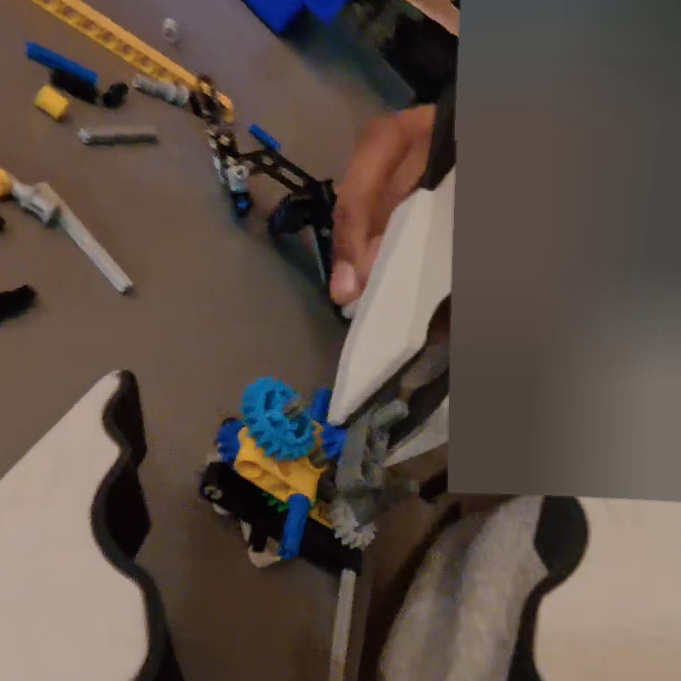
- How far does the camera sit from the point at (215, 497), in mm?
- About 171 mm.
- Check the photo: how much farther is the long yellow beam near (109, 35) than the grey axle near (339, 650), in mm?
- About 117 mm.
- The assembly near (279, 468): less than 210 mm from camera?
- Yes.
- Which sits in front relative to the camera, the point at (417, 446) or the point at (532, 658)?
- The point at (532, 658).
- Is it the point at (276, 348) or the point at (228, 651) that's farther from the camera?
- The point at (276, 348).
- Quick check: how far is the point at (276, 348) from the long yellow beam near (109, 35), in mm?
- About 146 mm.
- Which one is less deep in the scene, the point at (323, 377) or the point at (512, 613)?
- The point at (512, 613).
